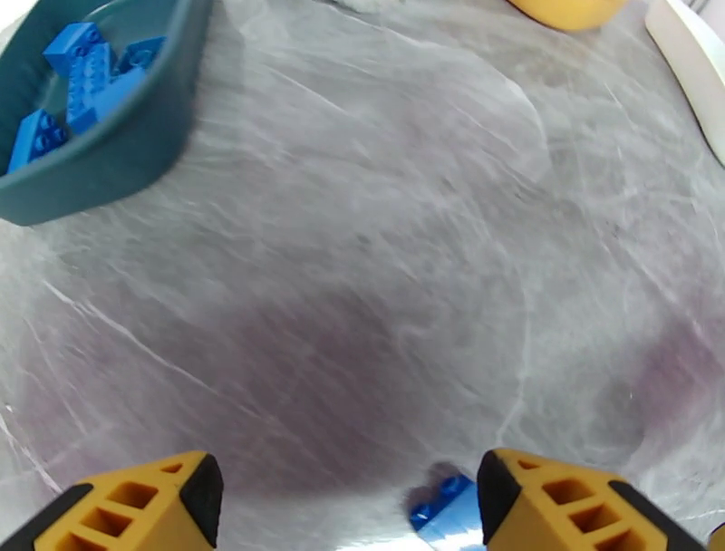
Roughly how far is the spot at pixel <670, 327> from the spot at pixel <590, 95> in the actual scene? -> 163 millimeters
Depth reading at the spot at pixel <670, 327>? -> 162 millimeters
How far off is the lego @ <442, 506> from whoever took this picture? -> 127 millimeters
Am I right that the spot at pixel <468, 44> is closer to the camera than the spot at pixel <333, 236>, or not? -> no
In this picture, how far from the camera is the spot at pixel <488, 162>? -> 178 millimeters
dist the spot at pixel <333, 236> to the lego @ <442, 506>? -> 122 millimeters
